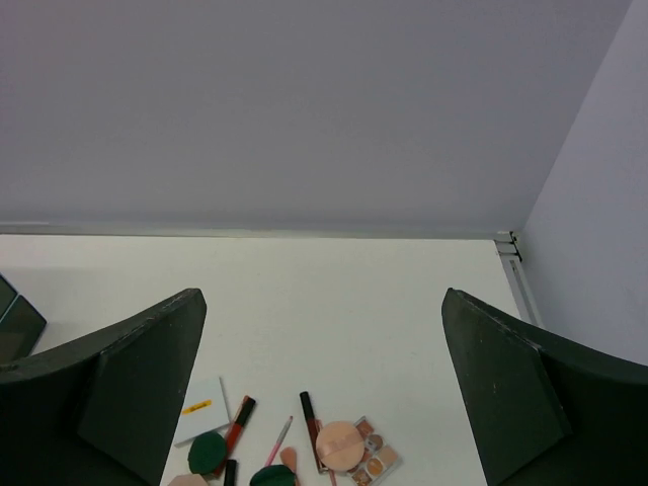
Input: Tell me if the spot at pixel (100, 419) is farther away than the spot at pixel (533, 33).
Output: No.
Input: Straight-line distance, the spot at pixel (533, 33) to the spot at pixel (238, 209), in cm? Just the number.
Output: 56.8
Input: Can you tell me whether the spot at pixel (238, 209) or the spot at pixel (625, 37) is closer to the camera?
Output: spot at pixel (625, 37)
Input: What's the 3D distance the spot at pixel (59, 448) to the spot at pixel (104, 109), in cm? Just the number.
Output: 69.5
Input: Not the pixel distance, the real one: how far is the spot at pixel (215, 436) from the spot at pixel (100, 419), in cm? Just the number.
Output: 49.0
